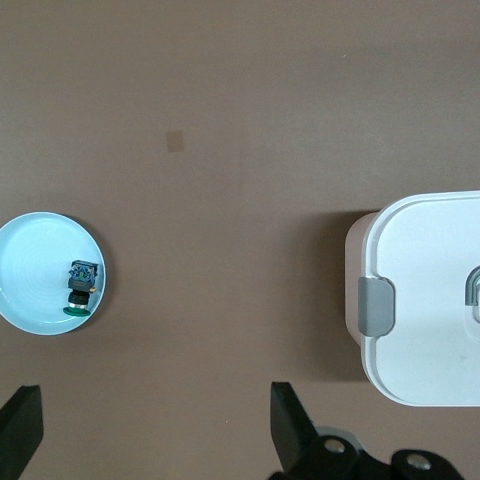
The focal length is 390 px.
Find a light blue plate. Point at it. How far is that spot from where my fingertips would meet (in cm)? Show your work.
Where the fingertips would meet: pixel (158, 390), depth: about 16.4 cm
Light blue plate: pixel (32, 252), depth: about 58.3 cm
Ahead = object depth - fingertip depth = 58.3 - 16.4 = 41.9 cm
Right of the fingertips: about -21.7 cm
Down from the fingertips: about -5.0 cm
Total distance = sqrt(ahead^2 + right^2 + down^2) = sqrt(41.9^2 + (-21.7)^2 + (-5.0)^2) = 47.4 cm
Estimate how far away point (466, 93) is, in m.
0.531
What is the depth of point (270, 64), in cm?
54.1
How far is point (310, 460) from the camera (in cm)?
9.8
